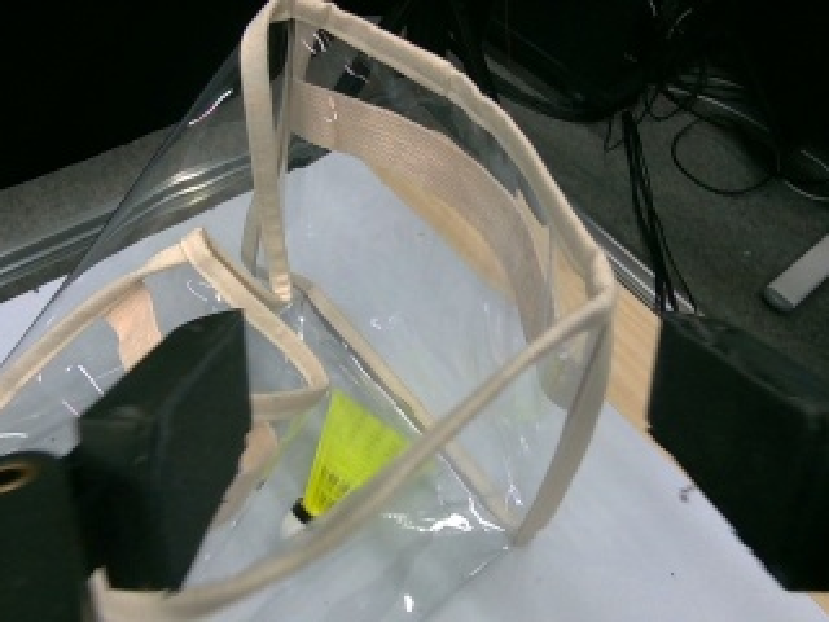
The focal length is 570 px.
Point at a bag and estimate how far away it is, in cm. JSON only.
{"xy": [345, 206], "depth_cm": 42.1}
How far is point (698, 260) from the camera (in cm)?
124.1
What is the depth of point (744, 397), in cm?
7.2
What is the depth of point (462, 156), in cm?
23.8
